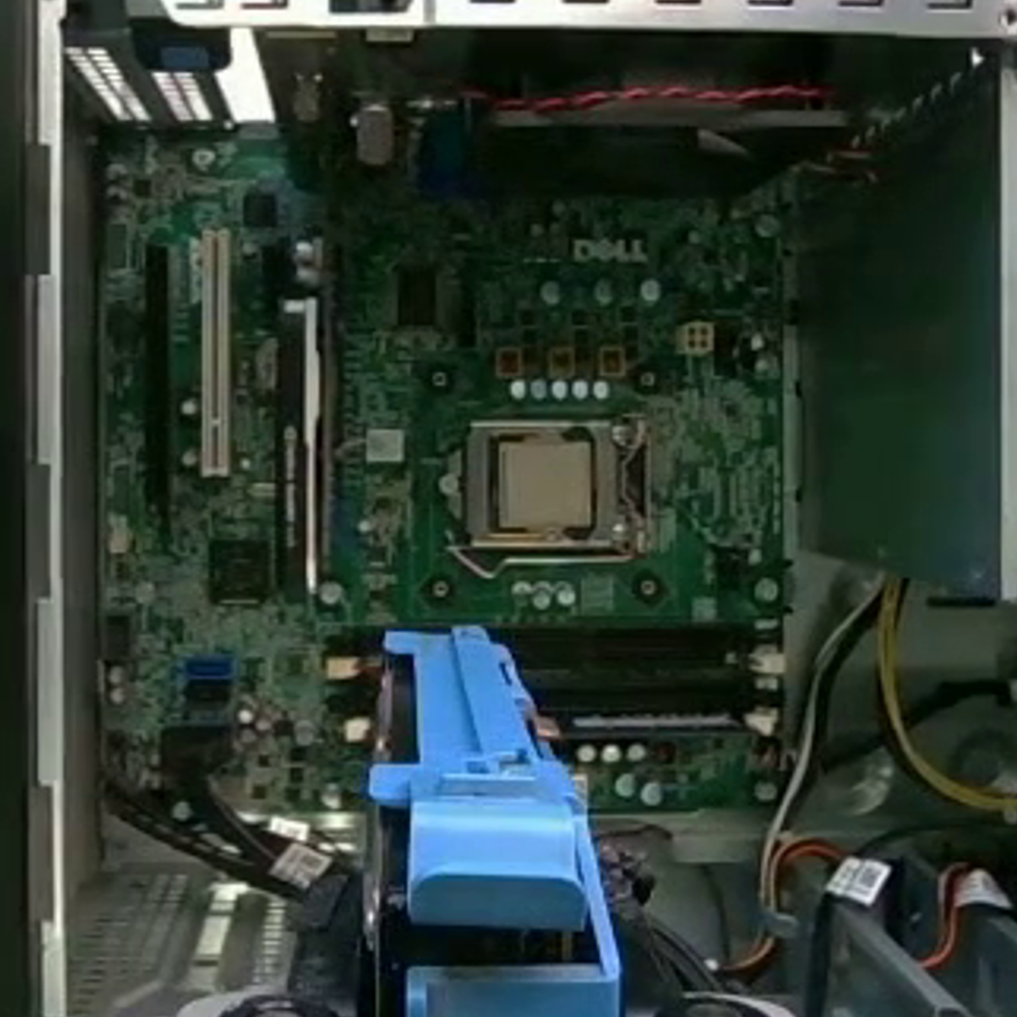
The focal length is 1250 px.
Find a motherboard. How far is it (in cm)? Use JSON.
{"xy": [409, 402], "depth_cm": 44.6}
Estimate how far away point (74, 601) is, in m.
0.40
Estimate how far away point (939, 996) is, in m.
0.32
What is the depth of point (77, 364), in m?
0.42
